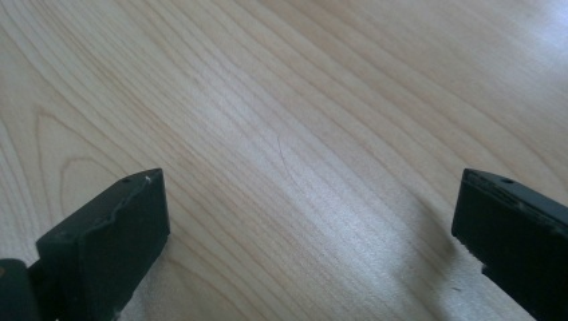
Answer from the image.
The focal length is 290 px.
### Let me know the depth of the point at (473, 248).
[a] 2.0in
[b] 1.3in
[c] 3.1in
c

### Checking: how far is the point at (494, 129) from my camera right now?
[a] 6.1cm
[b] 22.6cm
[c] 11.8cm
c

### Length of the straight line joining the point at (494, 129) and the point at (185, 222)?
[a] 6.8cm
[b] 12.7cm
b

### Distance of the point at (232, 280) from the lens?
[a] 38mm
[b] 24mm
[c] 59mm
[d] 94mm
d

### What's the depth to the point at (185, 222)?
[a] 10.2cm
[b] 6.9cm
a

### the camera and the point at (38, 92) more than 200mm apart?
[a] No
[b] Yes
a

